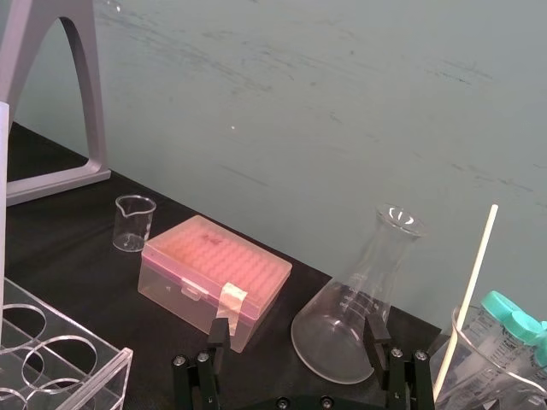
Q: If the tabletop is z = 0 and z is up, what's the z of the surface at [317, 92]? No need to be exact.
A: 18cm
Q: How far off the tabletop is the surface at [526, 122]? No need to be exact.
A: 25cm
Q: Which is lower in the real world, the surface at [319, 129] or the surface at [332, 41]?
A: The surface at [319, 129]
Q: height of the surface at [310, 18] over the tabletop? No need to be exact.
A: 29cm
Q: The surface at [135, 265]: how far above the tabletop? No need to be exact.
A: 0cm
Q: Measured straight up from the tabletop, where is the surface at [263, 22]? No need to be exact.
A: 26cm
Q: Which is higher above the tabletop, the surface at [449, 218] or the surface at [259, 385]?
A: The surface at [449, 218]
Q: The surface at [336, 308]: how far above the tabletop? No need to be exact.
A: 6cm
